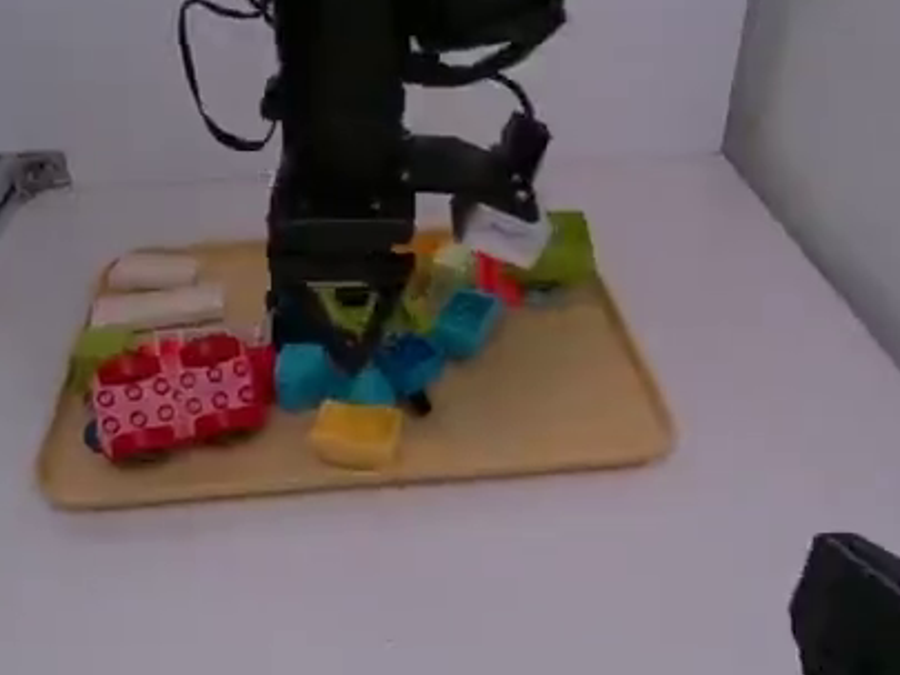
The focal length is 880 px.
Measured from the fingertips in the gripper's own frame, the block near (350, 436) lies 2 cm to the left, 23 cm down and 34 cm forward.
